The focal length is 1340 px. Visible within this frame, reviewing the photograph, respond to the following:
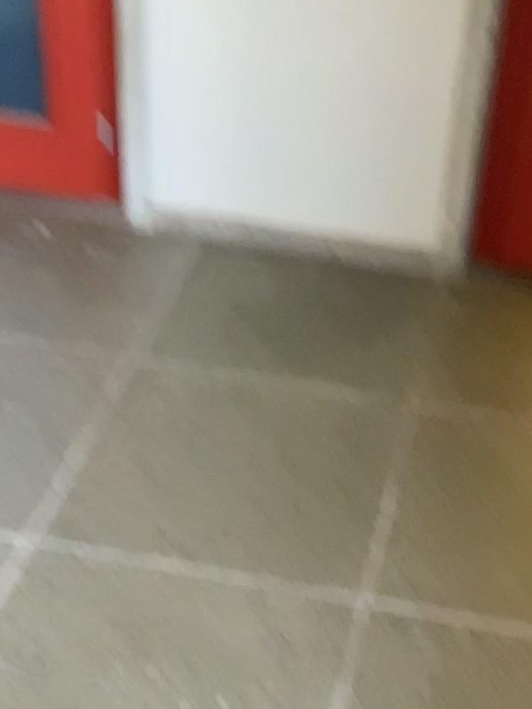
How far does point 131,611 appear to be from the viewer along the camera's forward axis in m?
2.73

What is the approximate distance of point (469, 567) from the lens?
2846mm

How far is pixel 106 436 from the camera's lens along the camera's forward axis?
10.4 ft

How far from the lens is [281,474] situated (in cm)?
307

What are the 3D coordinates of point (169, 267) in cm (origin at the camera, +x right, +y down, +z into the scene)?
(-27, -24, 376)

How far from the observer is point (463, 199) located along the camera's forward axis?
145 inches

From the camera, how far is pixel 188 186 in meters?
3.89

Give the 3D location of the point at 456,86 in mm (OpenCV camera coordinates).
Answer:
(507, -713, 3511)

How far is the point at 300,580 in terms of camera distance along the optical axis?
2808 millimetres

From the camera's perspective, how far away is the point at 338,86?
360 centimetres

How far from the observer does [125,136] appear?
3.86 meters
